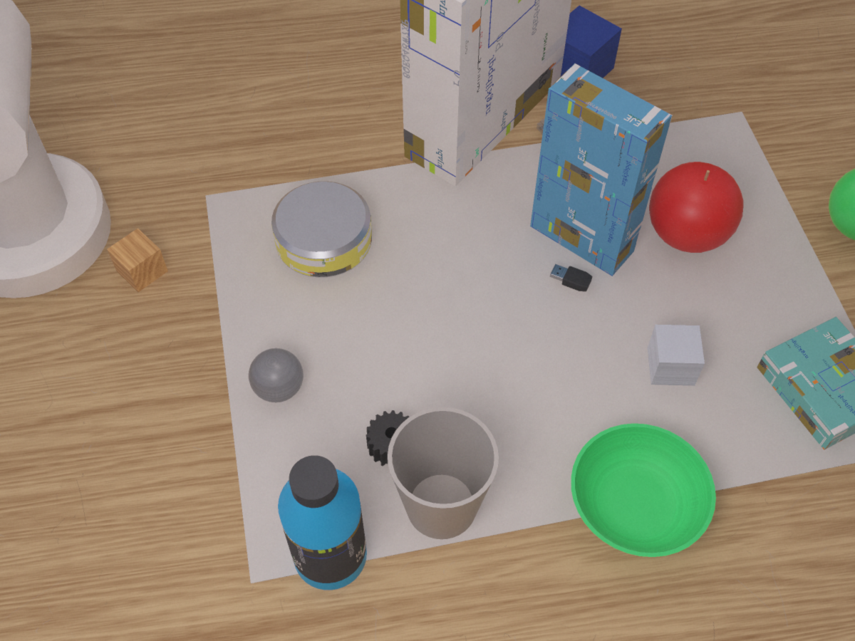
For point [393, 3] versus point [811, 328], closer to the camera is point [811, 328].
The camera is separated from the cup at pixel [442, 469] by 77.3cm.
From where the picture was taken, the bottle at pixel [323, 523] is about 64.9cm away.
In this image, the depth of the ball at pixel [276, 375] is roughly 78.5cm.
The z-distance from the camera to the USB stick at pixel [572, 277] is 87.3cm.
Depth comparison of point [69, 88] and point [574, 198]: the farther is point [69, 88].
